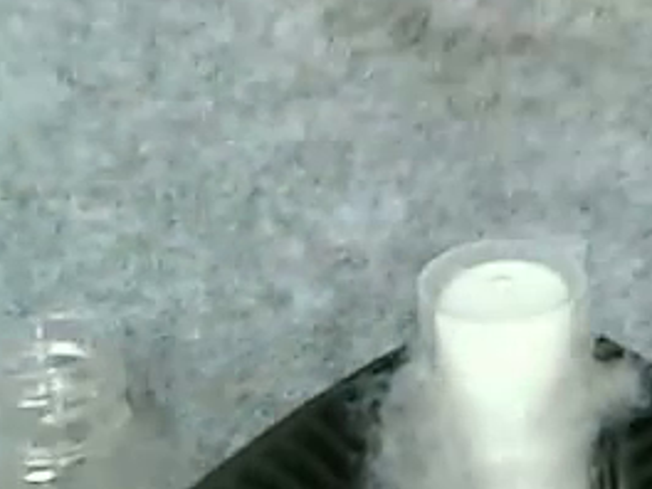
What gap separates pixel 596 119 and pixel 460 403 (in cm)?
4.9

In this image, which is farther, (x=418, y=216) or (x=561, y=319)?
(x=418, y=216)

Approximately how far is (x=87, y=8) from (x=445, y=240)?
5.7 centimetres

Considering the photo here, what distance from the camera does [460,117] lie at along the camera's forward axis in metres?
0.150

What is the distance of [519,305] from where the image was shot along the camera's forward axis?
119mm

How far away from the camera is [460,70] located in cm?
14.8

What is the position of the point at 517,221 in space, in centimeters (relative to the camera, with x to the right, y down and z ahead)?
(2.7, -0.3, 15.6)

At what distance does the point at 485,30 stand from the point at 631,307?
0.152 ft

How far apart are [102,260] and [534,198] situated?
2.46 inches

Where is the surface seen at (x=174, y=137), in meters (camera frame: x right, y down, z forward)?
(-0.021, -0.015, 0.157)

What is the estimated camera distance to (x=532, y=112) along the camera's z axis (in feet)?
0.489

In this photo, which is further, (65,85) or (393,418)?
(65,85)

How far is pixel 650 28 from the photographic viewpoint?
0.467 ft

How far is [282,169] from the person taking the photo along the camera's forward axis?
157 mm

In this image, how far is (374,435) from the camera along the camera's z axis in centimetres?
12.3

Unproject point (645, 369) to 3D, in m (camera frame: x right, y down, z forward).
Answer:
(0.036, 0.014, 0.124)

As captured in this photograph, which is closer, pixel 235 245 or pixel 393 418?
pixel 393 418

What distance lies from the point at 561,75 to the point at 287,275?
0.160ft

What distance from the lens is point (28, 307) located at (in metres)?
0.170

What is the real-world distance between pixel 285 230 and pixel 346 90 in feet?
0.075

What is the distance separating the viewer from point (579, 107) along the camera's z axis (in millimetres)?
148
